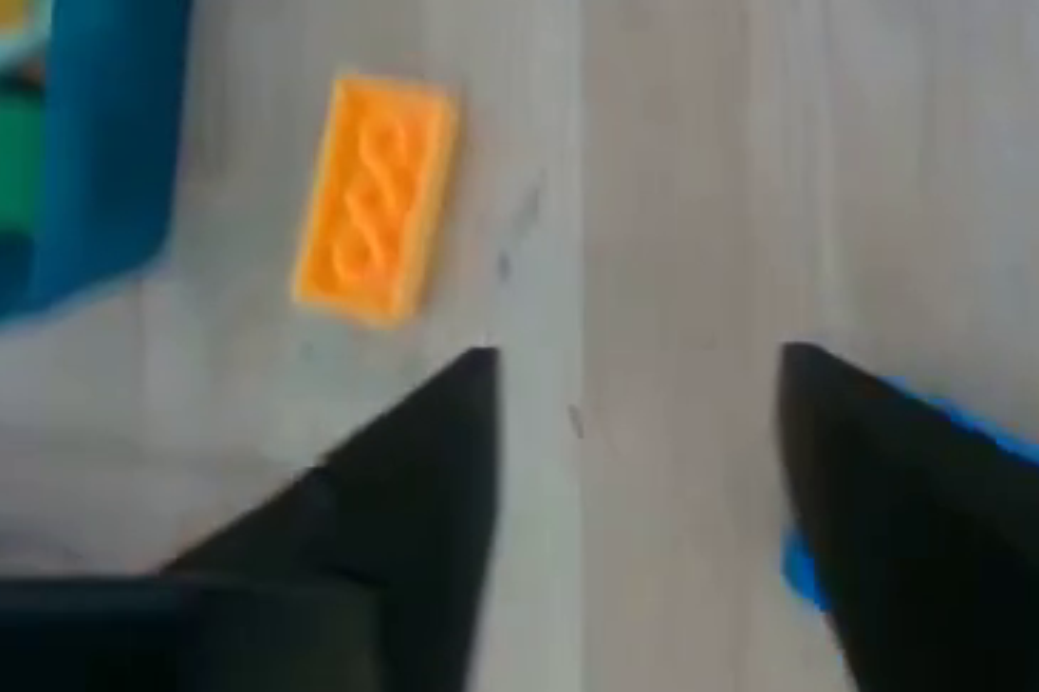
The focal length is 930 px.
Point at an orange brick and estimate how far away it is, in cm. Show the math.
Position in the image: (391, 121)
Opposite edges: (350, 317), (401, 83)
Size in pixels = √((401 - 350)² + (317 - 83)²) = 239 px
True size ≈ 6.6 cm
Distance = focal length × true size / size in pixels = 930 × 6.6 / 239 = 25.7 cm
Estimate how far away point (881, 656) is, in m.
0.080
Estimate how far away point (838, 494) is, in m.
0.087
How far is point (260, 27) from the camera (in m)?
0.280
